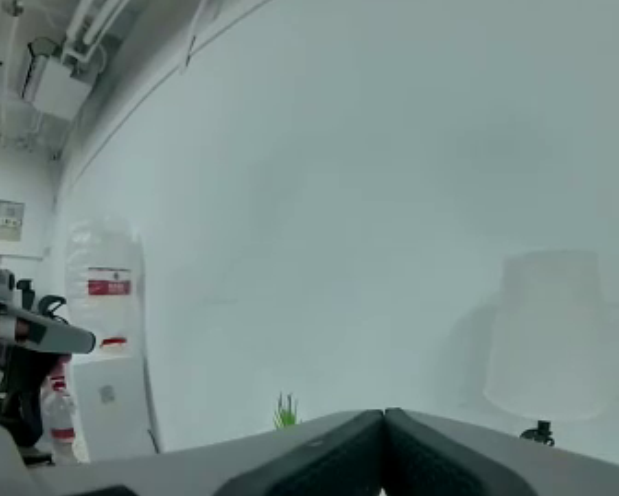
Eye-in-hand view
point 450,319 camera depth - 40.7cm
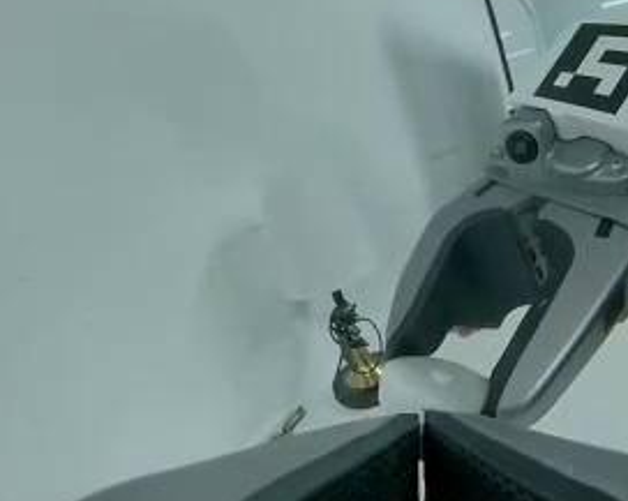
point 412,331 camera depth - 15.9cm
